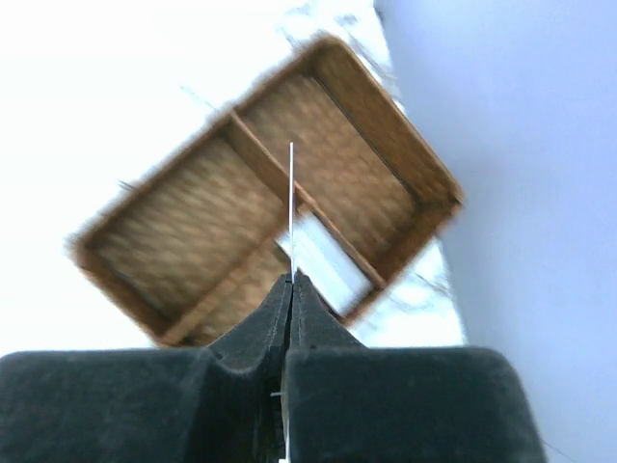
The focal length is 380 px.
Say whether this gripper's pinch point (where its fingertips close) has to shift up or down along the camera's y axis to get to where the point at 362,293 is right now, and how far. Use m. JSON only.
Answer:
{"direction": "down", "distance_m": 0.031}

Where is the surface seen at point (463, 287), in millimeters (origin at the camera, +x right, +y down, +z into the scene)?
(172, 61, 427)

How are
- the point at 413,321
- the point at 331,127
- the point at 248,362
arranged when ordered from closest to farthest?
the point at 248,362 < the point at 331,127 < the point at 413,321

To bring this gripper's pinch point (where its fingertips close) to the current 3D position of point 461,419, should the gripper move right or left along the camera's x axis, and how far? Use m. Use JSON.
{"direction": "right", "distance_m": 0.018}

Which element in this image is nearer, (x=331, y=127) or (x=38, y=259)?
(x=38, y=259)

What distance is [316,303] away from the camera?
0.11 m

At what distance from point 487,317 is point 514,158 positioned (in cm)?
18.4

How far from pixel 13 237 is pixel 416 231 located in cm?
34.3

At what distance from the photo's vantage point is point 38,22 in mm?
307

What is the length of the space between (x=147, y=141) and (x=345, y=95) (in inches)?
7.29

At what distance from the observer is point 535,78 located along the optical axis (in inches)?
10.97

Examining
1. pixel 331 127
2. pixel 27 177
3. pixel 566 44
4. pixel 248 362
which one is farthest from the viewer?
pixel 331 127

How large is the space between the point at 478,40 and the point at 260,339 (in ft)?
1.09

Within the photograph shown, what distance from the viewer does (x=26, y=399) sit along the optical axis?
0.101 feet

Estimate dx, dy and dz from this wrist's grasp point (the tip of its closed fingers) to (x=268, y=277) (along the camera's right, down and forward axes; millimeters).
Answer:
(-35, 21, 208)

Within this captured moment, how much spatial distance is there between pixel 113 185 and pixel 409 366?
34.5 centimetres

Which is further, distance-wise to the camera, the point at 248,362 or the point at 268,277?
the point at 268,277

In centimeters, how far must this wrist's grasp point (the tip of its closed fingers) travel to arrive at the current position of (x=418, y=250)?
19.6

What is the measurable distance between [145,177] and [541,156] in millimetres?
325

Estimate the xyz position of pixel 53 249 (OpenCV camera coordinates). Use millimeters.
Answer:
(-214, 12, 309)

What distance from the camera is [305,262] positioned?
12.27 inches

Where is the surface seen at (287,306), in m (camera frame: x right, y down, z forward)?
(-0.007, 0.021, 0.109)

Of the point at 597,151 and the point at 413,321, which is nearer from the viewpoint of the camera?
the point at 597,151

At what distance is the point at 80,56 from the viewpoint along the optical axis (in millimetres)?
316

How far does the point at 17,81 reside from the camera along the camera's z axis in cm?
30.3

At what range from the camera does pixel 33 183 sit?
0.30 meters

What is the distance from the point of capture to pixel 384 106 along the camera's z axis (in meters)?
0.32
